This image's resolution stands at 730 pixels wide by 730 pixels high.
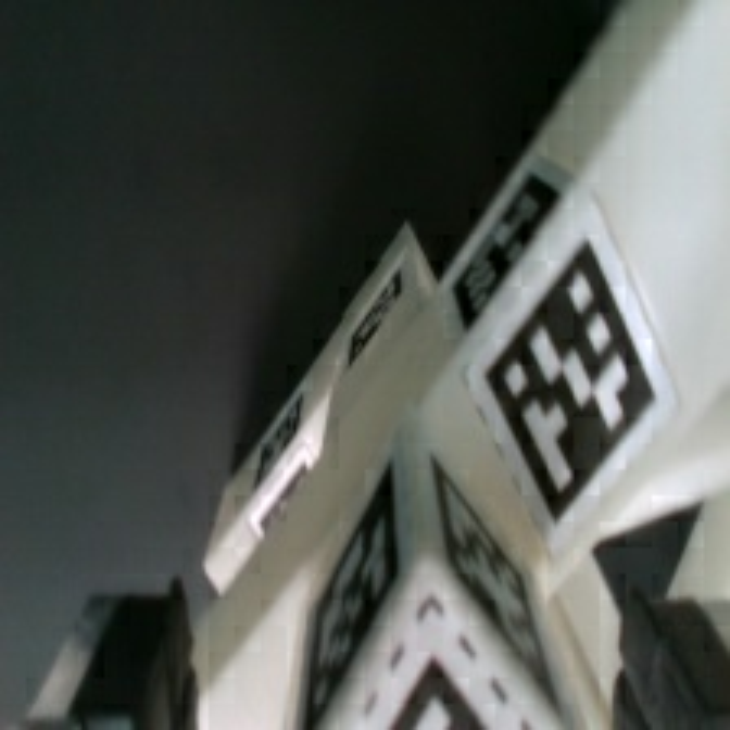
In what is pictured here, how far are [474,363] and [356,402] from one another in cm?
4.0

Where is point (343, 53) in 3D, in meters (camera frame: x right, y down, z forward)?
(-0.009, -0.057, 0.171)

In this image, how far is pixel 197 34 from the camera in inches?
6.74

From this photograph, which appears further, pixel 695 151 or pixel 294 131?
pixel 294 131

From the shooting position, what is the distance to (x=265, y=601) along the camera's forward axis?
0.320ft

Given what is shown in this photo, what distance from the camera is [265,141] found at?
0.580 ft

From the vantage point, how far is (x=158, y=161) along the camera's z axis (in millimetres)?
179

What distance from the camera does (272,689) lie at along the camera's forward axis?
0.10 meters

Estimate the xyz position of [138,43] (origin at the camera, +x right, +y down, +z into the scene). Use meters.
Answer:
(-0.077, -0.059, 0.172)

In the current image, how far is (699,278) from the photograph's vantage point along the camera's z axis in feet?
0.27

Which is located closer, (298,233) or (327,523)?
(327,523)

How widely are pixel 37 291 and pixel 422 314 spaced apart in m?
0.15

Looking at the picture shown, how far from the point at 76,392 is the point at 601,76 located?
186 mm

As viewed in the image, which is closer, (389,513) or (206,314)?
(389,513)

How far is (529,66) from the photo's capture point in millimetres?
170

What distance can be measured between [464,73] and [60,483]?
0.17 meters

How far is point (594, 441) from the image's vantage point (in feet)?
0.28

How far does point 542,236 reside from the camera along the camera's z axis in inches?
3.22

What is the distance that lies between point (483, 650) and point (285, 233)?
138 millimetres

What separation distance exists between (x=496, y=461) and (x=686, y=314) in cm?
3.2

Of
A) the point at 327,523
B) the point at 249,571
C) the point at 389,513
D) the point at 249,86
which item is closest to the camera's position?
the point at 389,513

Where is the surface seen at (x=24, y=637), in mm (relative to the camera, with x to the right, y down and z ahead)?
(-144, 65, 214)

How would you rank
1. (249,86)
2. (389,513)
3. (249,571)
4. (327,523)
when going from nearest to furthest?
1. (389,513)
2. (327,523)
3. (249,571)
4. (249,86)
